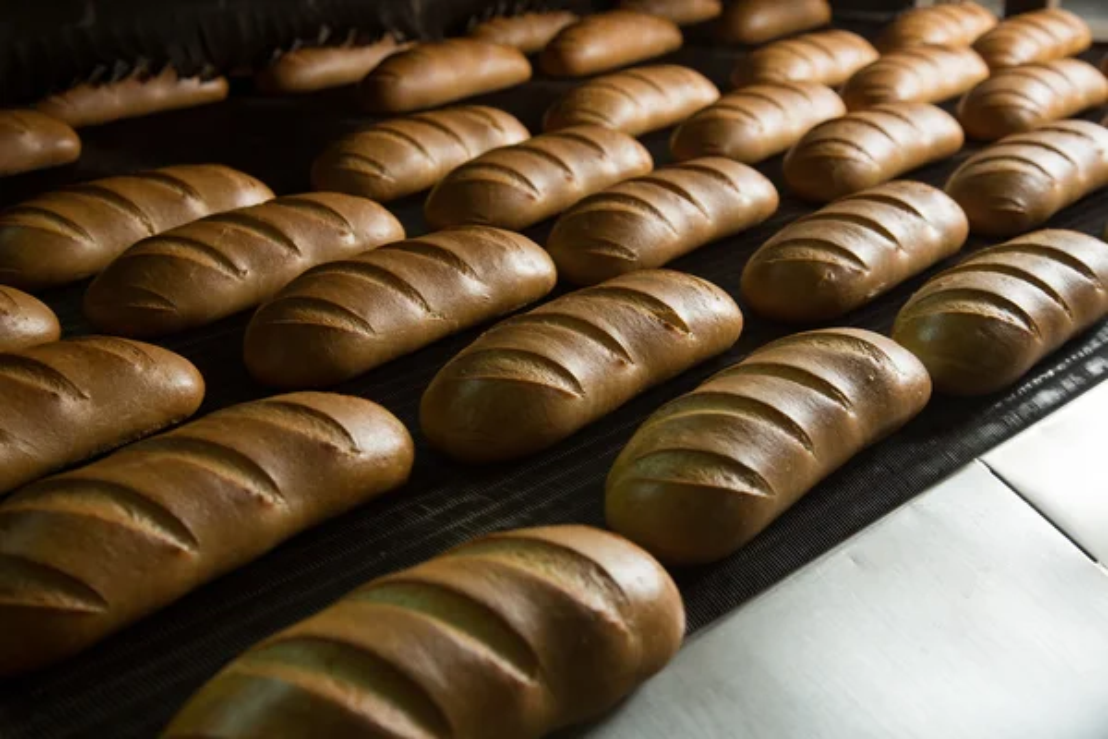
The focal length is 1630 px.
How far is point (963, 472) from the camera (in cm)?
105.4
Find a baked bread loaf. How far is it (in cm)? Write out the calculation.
Pixel: (758, 440)
Edges: (614, 529), (905, 351)
Apparent size = √((905 − 614)² + (529 − 351)²) = 341 px
Physical size ≈ 21.0 cm
Distance from the camera = focal length × physical size ÷ apparent size = 1630 × 21.0 ÷ 341 = 100.4 cm
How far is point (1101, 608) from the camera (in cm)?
96.9
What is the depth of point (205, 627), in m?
0.940
